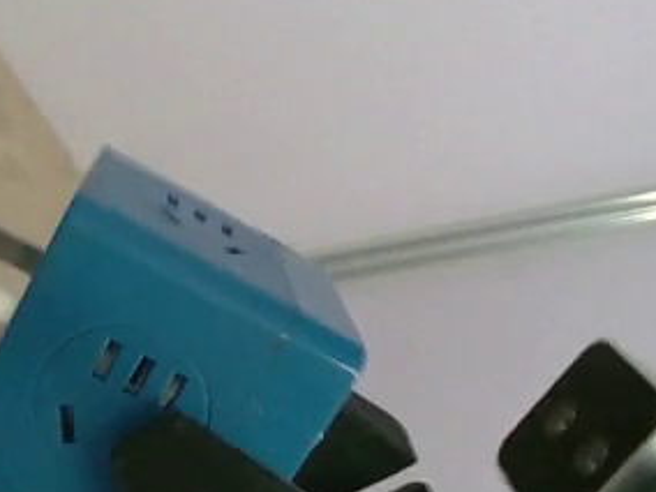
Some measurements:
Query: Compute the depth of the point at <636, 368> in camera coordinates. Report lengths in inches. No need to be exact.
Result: 8
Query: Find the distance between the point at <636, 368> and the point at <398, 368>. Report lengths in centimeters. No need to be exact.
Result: 78
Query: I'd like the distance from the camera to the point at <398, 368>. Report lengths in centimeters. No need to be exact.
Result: 98
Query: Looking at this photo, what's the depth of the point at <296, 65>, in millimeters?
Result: 804
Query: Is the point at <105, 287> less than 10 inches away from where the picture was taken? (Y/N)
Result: Y
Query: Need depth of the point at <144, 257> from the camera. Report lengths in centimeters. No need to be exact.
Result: 15
